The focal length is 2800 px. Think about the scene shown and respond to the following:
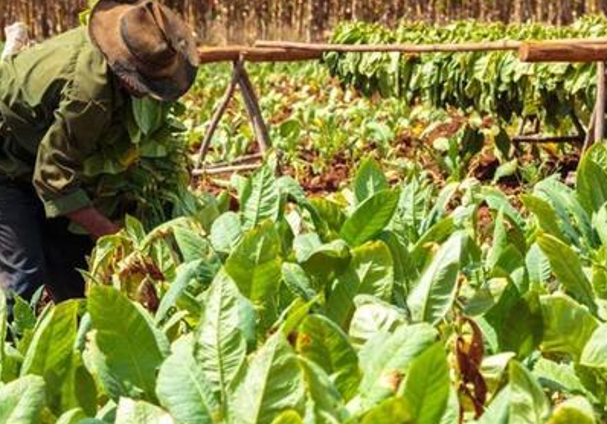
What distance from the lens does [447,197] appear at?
6.90 m

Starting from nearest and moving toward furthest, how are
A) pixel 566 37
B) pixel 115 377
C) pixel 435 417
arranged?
pixel 435 417 < pixel 115 377 < pixel 566 37

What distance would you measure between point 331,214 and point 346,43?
473 inches

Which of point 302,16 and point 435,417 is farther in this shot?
point 302,16

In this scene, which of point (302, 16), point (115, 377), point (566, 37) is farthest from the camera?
point (302, 16)

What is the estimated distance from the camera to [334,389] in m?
3.76

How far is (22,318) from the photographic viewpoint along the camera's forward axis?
5.58 meters

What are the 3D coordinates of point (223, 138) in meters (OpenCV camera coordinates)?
(-0.50, -0.47, 17.68)

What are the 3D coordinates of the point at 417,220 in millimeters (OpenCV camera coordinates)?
(276, 20, 6816)

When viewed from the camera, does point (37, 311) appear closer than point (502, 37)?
Yes

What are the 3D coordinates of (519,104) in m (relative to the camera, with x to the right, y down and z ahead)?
(1.25, -0.62, 16.22)

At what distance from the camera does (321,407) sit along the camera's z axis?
3734 mm

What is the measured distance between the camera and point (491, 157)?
17585 mm

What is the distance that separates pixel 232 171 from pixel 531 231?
8125mm

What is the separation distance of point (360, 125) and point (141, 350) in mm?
15334

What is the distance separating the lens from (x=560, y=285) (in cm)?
563

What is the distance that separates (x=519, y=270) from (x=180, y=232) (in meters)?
0.87

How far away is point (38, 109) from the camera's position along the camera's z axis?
27.8 feet

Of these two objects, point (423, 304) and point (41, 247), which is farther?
point (41, 247)

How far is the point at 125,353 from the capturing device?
435 centimetres

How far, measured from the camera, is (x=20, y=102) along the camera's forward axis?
8.56 meters

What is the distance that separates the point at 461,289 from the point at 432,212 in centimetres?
133

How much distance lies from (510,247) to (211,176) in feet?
32.1
